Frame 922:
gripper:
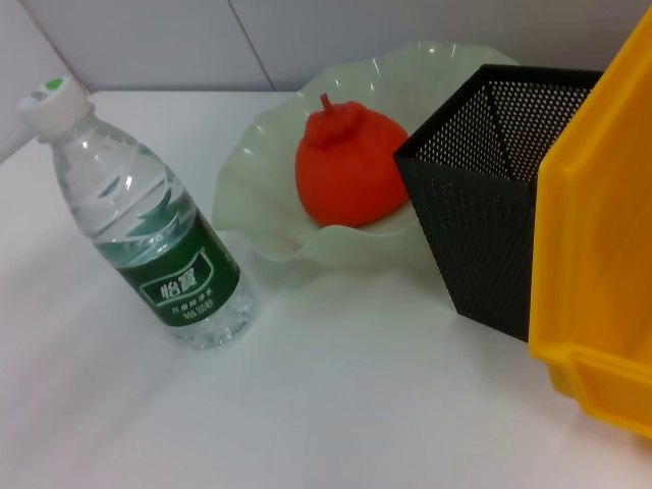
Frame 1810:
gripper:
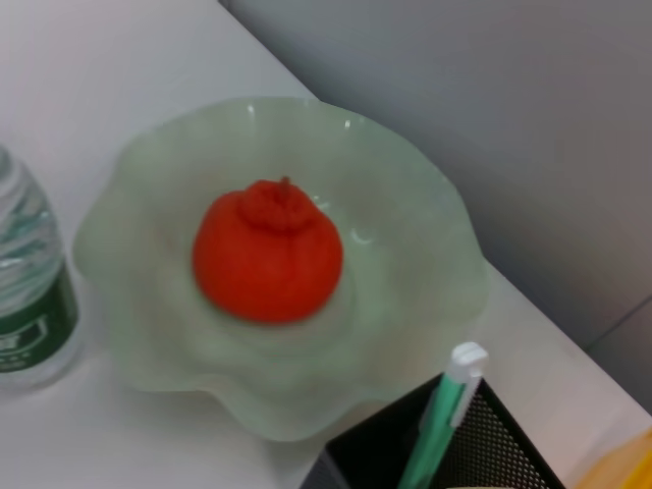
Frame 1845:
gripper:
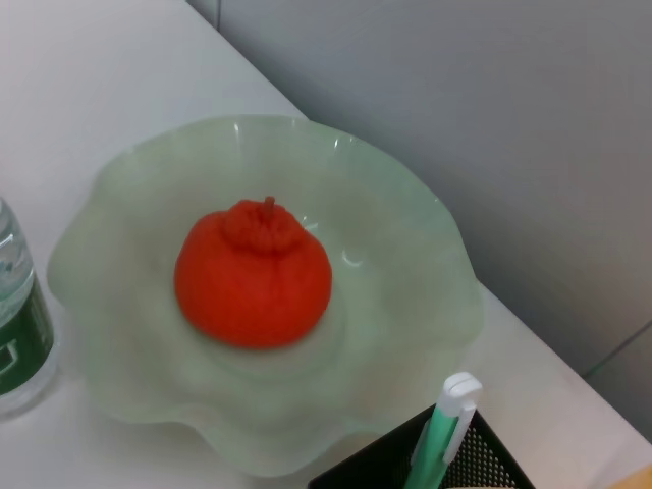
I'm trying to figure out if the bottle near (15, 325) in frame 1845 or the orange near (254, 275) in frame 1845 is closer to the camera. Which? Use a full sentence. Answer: Looking at the bottle near (15, 325) in frame 1845 and the orange near (254, 275) in frame 1845, the camera sits closer to the bottle.
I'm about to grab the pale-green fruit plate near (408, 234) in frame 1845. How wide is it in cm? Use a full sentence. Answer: Side to side, the width of the pale-green fruit plate near (408, 234) in frame 1845 is about 21.5 cm.
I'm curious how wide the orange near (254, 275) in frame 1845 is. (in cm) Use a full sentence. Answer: In reality, the orange near (254, 275) in frame 1845 is 8.4 cm wide.
